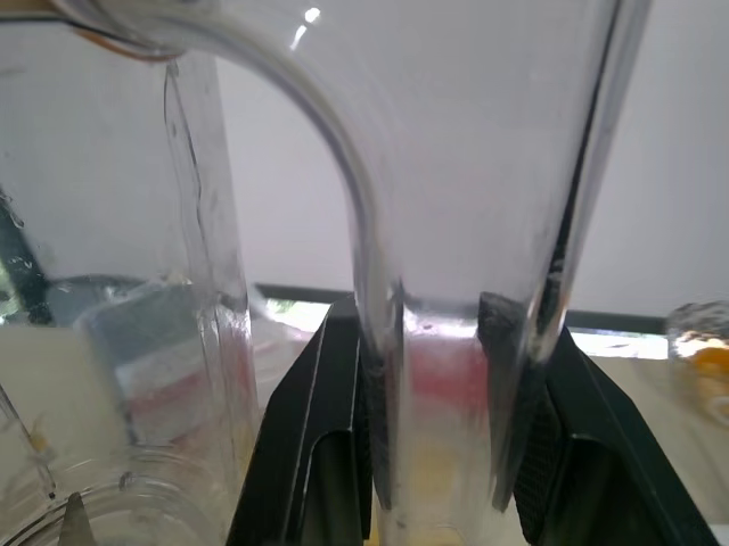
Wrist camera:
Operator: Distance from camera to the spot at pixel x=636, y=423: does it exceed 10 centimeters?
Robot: no
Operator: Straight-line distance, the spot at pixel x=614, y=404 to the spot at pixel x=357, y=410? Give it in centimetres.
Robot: Just about 3.7 centimeters.
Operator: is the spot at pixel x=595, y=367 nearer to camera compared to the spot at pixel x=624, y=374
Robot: yes
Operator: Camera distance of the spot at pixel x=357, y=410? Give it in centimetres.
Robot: I'd say 6.1 centimeters.
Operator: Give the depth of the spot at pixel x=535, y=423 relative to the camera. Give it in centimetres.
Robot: 6.6 centimeters from the camera.
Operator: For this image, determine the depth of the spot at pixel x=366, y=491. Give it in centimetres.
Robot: Close to 6.9 centimeters.
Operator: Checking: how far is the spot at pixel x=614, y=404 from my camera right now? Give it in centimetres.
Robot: 6.4 centimeters.
